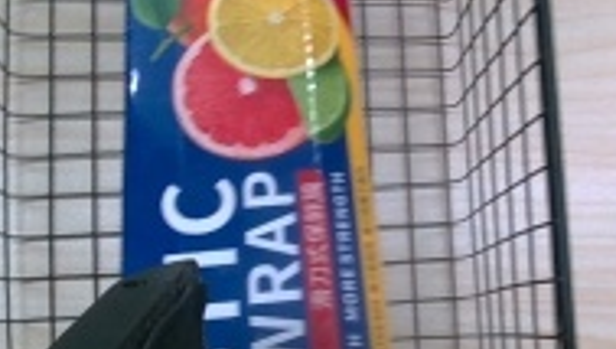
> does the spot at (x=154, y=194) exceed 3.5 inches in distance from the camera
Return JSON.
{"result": true}
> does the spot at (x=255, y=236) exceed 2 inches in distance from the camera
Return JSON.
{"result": true}
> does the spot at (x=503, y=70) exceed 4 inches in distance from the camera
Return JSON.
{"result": true}
